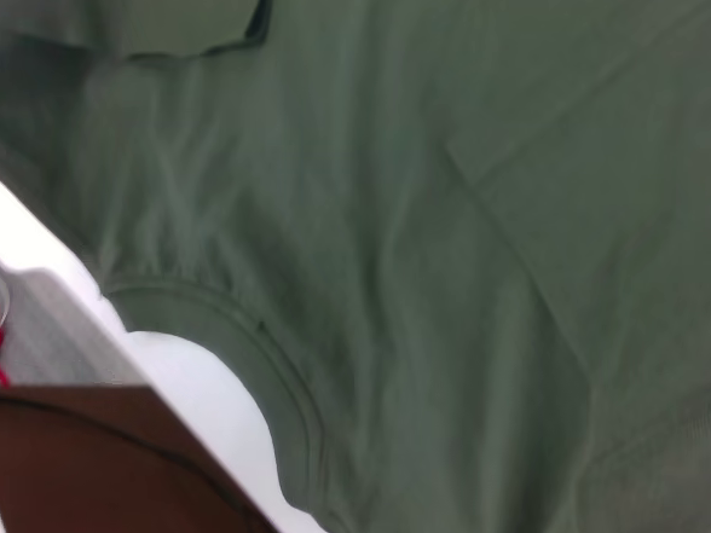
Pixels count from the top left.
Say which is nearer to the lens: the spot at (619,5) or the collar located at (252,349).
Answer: the spot at (619,5)
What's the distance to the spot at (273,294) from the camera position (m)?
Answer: 0.309 m
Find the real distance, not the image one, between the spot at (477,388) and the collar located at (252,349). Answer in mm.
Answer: 108 mm
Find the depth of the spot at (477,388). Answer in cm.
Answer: 24.9 cm
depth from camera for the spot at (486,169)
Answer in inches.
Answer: 10.1 in
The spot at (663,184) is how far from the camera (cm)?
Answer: 21.9 cm
